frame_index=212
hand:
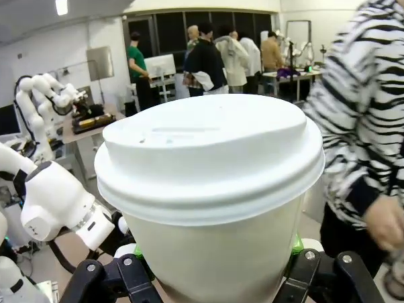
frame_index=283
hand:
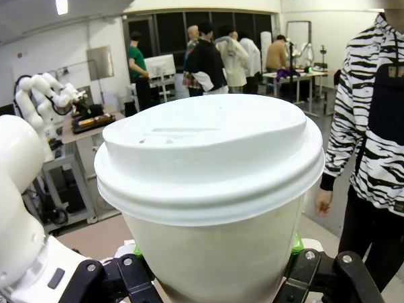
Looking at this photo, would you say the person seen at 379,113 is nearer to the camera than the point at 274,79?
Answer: Yes
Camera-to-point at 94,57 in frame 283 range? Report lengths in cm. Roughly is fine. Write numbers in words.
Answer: Five hundred fifty-one centimetres
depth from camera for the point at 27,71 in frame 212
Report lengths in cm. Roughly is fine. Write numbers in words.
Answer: Four hundred sixty-eight centimetres
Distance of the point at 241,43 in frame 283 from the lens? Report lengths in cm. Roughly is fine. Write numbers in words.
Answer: Four hundred twenty-nine centimetres
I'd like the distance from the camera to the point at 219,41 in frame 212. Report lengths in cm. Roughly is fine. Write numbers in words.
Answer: Three hundred nineteen centimetres
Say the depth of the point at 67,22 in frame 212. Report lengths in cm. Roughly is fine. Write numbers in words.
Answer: Four hundred eighty centimetres
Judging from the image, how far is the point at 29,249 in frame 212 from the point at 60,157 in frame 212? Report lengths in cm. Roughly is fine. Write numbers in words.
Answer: Ninety-nine centimetres
